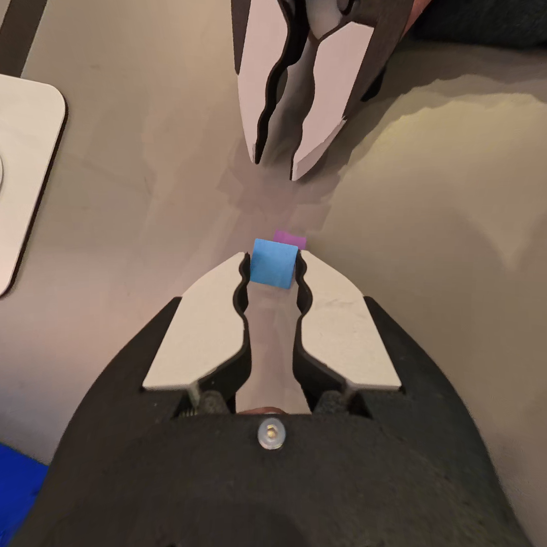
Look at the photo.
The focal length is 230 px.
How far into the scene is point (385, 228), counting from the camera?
Its depth is about 7.4 in.

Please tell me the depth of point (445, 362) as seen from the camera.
6.9 in, roughly.

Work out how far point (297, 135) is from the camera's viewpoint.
Looks like 7.9 in.

